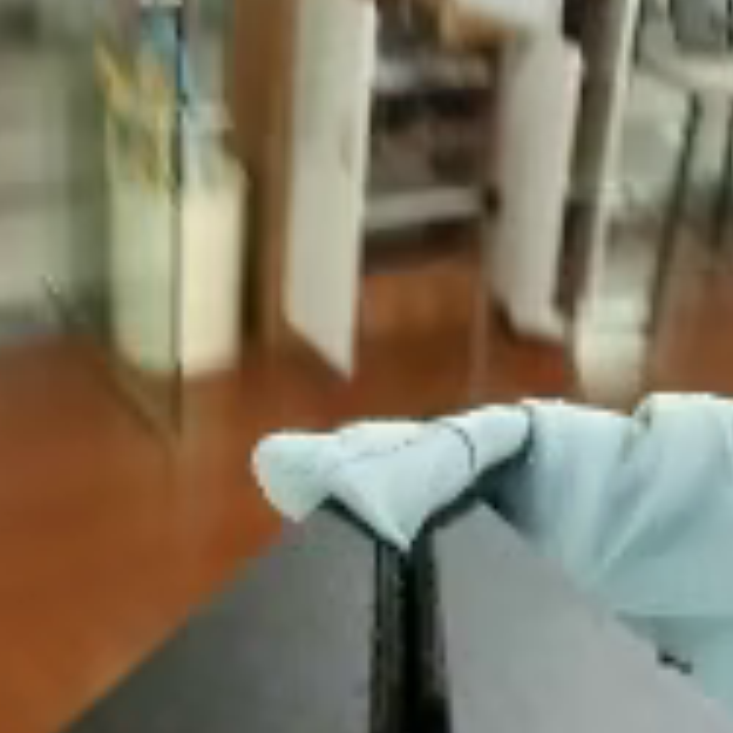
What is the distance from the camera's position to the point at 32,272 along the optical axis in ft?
10.093

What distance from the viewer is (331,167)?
2.740 meters

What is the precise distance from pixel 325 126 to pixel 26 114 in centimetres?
66.6

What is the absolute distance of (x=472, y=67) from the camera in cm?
290.6

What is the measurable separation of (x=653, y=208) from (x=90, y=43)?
1.568m

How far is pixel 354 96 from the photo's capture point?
103.27 inches

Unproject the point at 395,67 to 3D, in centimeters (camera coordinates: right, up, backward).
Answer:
(5.9, 60.6, -283.0)

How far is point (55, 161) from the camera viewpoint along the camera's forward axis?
2944mm

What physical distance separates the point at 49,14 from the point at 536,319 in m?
1.217

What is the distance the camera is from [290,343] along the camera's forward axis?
3003mm

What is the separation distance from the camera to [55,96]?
113.64 inches

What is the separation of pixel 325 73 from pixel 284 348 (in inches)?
24.33

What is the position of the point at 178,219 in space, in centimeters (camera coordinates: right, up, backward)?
(-36.0, 28.2, -271.6)

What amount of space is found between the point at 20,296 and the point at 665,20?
1643 mm

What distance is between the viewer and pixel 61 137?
291.3 cm

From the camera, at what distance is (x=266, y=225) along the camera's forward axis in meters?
2.899

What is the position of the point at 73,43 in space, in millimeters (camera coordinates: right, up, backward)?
(-585, 645, -2811)

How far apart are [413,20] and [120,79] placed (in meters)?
0.593
